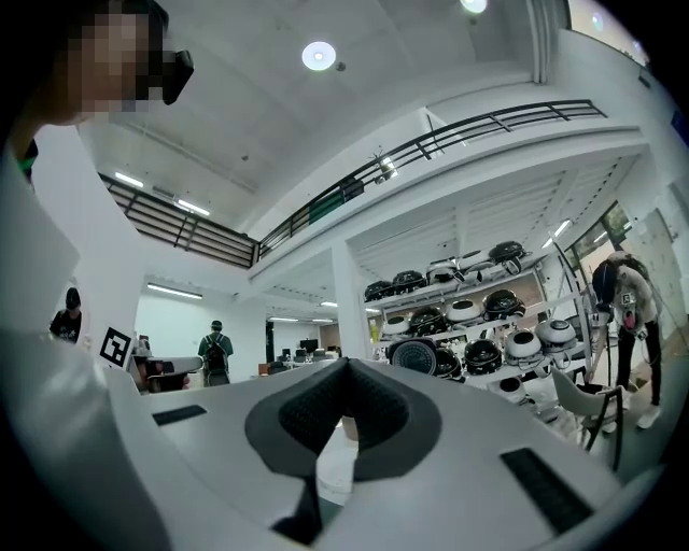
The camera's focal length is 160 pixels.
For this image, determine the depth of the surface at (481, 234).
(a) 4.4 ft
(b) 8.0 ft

b

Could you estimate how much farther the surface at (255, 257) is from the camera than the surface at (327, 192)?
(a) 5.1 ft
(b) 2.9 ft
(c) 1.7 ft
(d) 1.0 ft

b

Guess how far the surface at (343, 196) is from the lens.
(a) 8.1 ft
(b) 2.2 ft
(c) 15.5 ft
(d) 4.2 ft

a

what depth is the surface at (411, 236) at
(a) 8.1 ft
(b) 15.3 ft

a

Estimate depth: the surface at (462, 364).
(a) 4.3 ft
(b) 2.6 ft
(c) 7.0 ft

a

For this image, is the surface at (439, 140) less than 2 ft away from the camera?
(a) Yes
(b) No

b

